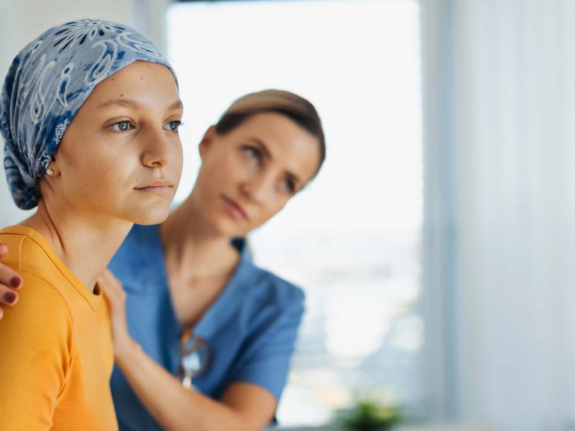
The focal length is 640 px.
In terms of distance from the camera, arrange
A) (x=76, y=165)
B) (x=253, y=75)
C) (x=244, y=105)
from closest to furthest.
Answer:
(x=76, y=165), (x=244, y=105), (x=253, y=75)

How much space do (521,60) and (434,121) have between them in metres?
0.45

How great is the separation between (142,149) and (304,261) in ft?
7.62

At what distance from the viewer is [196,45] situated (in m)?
2.77

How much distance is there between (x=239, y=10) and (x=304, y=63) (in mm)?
370

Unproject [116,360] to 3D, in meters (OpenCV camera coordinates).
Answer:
(-0.25, 0.21, 0.91)

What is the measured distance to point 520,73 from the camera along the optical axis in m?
2.87

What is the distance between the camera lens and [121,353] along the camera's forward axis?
90 centimetres

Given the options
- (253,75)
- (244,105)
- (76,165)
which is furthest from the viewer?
(253,75)

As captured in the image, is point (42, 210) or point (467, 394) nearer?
point (42, 210)

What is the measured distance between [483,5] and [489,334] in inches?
57.9

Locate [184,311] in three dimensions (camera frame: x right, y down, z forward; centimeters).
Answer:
(-18, 17, 112)

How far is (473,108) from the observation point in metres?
2.87

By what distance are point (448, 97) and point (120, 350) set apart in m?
2.38

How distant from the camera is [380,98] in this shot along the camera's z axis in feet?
9.52

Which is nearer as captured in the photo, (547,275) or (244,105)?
(244,105)

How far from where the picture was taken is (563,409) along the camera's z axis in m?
2.92

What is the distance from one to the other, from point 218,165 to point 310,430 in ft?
6.79

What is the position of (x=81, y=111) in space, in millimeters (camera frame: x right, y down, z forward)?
(-207, -105, 633)

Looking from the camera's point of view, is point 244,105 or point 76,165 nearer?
point 76,165

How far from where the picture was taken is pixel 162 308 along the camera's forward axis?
3.60 feet

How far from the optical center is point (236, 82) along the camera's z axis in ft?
9.10

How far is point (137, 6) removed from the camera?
2799 mm
